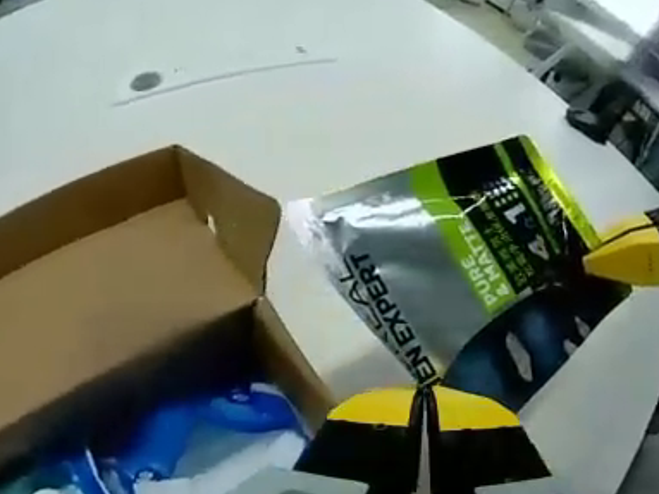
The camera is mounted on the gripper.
**Question:** How much is the distance from the spot at 441,419 to the spot at 238,167? Give it in mm.
**Answer:** 272 mm.

**Question:** how far away is the spot at 238,167 from the camera in this shot
Give it in mm.
**Answer:** 306 mm.

**Question:** Quick one: depth of the spot at 441,419? Give it in mm.
**Answer:** 83 mm.

**Question:** Where along the depth axis is the spot at 310,154, counting from the camera? Give it in mm.
**Answer:** 331 mm.

